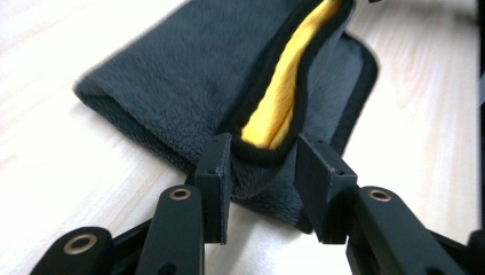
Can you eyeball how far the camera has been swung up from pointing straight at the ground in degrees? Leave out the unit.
31

